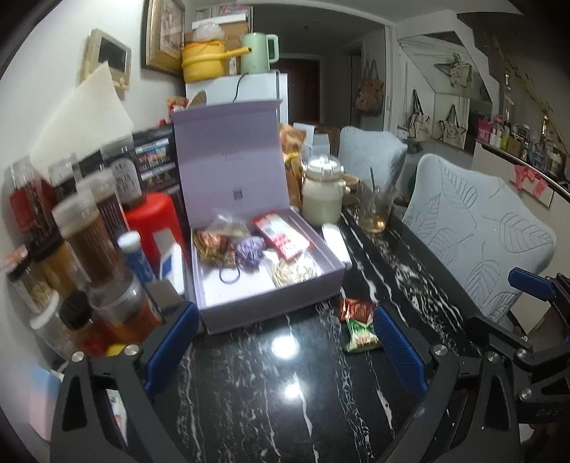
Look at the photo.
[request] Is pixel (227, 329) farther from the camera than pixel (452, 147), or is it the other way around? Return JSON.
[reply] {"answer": "pixel (452, 147)"}
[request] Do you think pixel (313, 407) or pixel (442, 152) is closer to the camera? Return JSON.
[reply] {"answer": "pixel (313, 407)"}
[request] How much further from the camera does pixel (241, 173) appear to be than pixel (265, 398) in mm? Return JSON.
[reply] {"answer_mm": 221}
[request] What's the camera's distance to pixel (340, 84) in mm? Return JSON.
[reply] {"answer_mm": 2673}
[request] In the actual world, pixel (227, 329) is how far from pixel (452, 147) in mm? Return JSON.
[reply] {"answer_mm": 2519}
